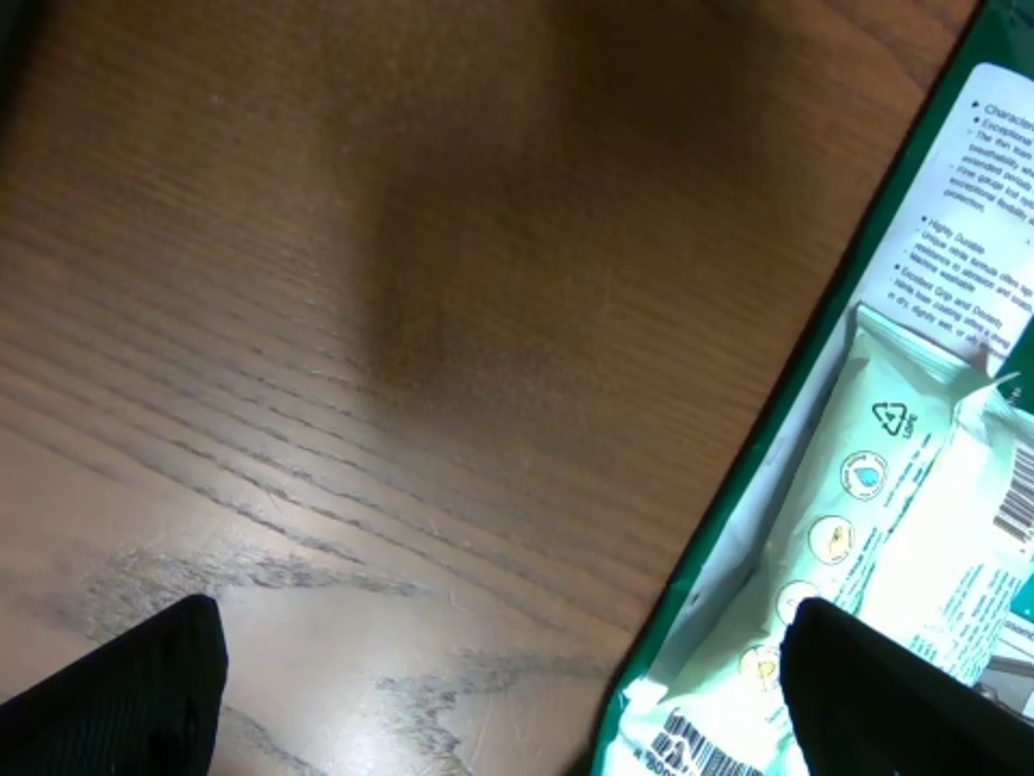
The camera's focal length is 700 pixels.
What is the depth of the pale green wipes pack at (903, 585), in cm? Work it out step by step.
Actual size ≈ 6.9 cm
Opposite edges: (776, 520), (996, 634)
Size in the image = sqrt((996 - 776)^2 + (634 - 520)^2) = 248 px
Depth = focal length * actual size / size in the image = 700 * 6.9 / 248 = 19.5 cm
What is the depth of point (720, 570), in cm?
20.4
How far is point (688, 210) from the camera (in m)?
0.20
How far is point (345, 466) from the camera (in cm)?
19.8
